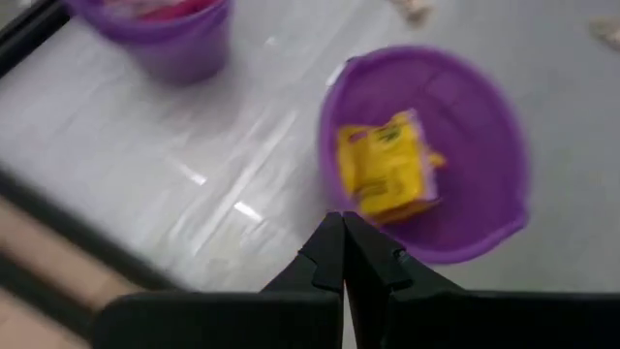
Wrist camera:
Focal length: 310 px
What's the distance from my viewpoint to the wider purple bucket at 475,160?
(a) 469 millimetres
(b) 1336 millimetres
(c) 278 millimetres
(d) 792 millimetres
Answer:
c
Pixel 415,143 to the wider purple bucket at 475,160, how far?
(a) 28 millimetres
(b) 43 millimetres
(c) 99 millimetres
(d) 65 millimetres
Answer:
d
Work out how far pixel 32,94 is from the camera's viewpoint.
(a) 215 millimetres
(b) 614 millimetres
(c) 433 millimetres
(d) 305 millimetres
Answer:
d
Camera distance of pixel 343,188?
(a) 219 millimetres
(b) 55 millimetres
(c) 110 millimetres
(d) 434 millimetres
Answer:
a
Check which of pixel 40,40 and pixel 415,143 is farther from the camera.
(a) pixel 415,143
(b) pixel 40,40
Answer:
b
